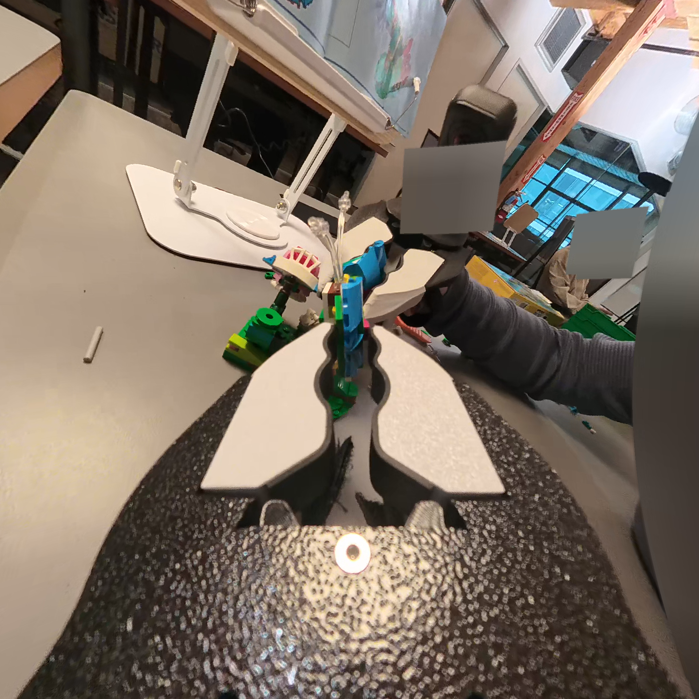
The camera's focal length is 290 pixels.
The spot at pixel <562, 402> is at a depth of 15.6 in.
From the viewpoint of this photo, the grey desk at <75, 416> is 5.1 in away.
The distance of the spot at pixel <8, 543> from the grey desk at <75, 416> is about 1.9 in.
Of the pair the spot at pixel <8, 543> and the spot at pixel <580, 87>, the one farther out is the spot at pixel <580, 87>.
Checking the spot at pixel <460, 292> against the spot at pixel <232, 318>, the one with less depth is the spot at pixel <232, 318>.
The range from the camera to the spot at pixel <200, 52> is 45.3 in.
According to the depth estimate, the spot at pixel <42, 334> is 5.7 in from the camera.
